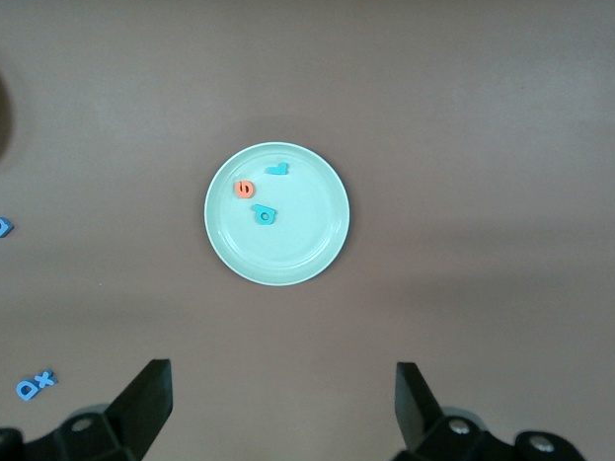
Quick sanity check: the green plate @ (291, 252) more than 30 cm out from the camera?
yes
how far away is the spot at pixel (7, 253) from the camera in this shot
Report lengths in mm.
569 mm
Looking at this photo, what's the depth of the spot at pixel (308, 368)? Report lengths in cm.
59.4 cm
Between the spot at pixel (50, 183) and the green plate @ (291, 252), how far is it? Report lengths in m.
0.359 m
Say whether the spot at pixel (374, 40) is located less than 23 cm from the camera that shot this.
no
